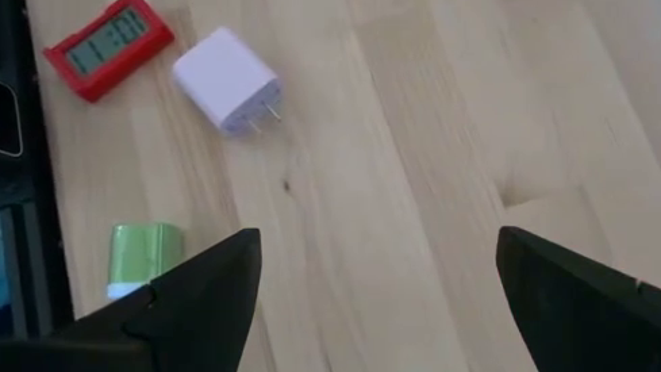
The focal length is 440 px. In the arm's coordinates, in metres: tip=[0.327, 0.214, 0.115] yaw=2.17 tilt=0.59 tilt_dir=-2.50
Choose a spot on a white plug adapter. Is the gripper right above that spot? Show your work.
White plug adapter: pixel (221, 73)
Spot straight below the gripper: (371, 262)
Gap right in the image: about -0.078 m
Gap up in the image: about 0.095 m
Image right, in the arm's axes = (cos(yaw), sin(yaw)) = (cos(2.17), sin(2.17)) = (-0.564, 0.826)
Image up, in the arm's axes = (-sin(yaw), cos(yaw)) = (-0.826, -0.564)
Move = gap right * image right + gap up * image up = -0.078 * (-0.564, 0.826) + 0.095 * (-0.826, -0.564) = (-0.034, -0.118) m
Target = tip + move = (0.327, 0.214) + (-0.034, -0.118) = (0.293, 0.096) m
Length of the move = sqrt((-0.034)^2 + (-0.118)^2) = 0.123 m
Lined up (within 0.02 m)? 0.123 >= 0.02, so no
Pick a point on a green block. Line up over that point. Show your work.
Green block: pixel (146, 242)
Spot straight below the gripper: (371, 262)
Gap right in the image: about -0.109 m
Gap up in the image: about 0.008 m
Image right, in the arm's axes = (cos(yaw), sin(yaw)) = (cos(2.17), sin(2.17)) = (-0.564, 0.826)
Image up, in the arm's axes = (-sin(yaw), cos(yaw)) = (-0.826, -0.564)
Move = gap right * image right + gap up * image up = -0.109 * (-0.564, 0.826) + 0.008 * (-0.826, -0.564) = (0.055, -0.095) m
Target = tip + move = (0.327, 0.214) + (0.055, -0.095) = (0.382, 0.119) m
Length of the move = sqrt(0.055^2 + (-0.095)^2) = 0.110 m
Lined up before moving (within 0.02 m)? 0.110 >= 0.02, so no
